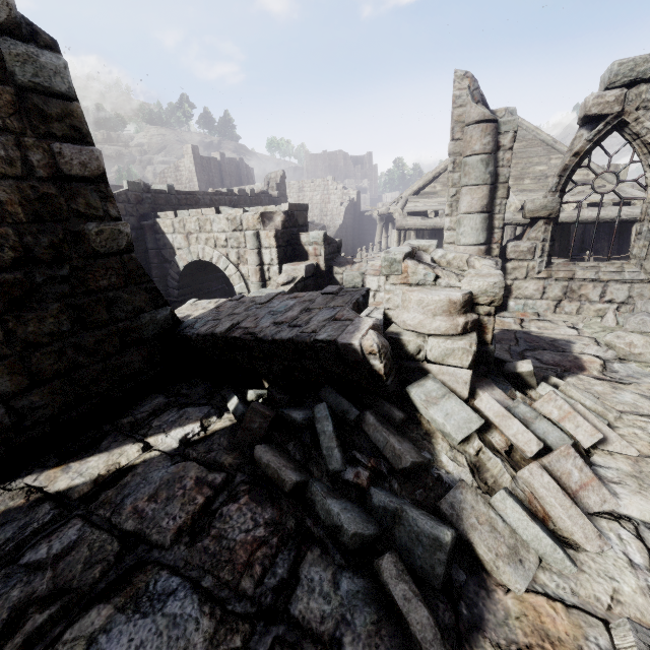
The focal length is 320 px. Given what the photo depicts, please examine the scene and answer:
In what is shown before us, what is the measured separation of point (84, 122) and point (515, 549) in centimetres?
648

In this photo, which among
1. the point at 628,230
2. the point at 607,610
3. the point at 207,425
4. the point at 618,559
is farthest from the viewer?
the point at 628,230

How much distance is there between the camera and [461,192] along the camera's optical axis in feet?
25.1

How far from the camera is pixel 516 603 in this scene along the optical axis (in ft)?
7.27

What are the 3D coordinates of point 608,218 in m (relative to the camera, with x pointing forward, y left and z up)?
(11.77, -10.28, 3.84)

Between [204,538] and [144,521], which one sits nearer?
[204,538]

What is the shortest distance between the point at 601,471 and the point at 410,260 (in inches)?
116

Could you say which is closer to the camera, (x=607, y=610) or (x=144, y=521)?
(x=607, y=610)

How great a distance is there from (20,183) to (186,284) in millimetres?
8549

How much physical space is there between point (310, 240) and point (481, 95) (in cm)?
555

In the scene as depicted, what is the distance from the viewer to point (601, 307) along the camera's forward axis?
24.5 ft

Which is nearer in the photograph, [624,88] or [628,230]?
[624,88]

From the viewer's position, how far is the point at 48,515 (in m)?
3.14

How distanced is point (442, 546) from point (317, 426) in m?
1.47

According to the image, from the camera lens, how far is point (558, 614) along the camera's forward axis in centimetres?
214

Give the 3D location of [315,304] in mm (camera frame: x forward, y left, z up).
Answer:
(4527, 134, 290)

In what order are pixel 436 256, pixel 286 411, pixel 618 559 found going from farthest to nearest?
pixel 436 256, pixel 286 411, pixel 618 559

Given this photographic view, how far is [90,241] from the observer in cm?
436

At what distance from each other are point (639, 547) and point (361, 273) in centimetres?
803

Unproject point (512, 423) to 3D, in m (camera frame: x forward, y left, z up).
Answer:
(3.18, -1.83, -0.96)

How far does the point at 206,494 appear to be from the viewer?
10.7ft

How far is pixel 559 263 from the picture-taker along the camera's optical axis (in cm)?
780

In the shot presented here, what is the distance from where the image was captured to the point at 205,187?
40656 mm
